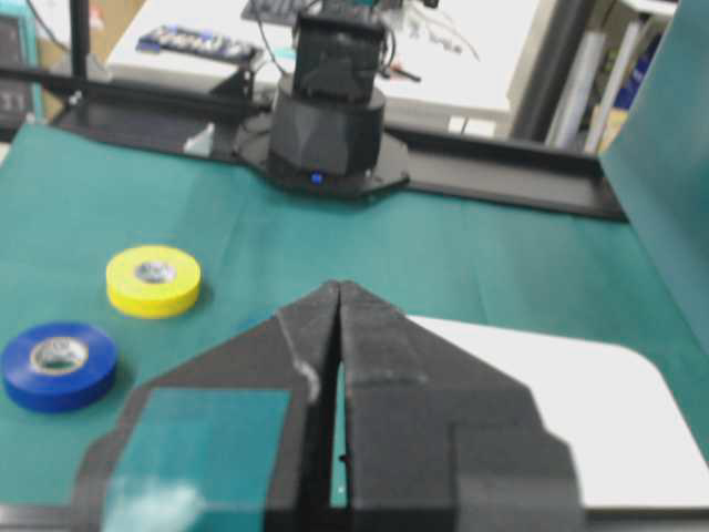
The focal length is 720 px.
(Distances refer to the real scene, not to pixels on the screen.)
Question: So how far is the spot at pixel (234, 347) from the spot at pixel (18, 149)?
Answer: 746 millimetres

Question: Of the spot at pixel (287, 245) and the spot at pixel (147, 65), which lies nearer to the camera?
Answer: The spot at pixel (287, 245)

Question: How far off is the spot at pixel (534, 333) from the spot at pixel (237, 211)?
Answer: 313 millimetres

